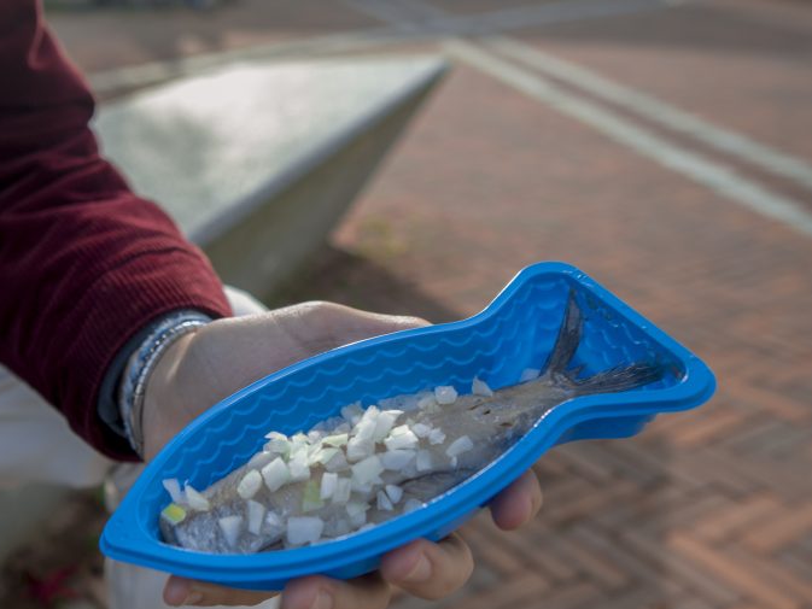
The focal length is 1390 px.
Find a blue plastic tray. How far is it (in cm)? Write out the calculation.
Pixel: (393, 376)
Edges: (101, 534), (660, 332)
Apparent span = √((660 - 101)² + (534 - 332)²) = 594 px
Physical span ≈ 21.0 cm
Depth = focal length × physical span / apparent span = 1390 × 21.0 / 594 = 49.1 cm
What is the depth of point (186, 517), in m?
0.465
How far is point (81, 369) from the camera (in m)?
0.539
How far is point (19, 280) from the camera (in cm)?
57.4
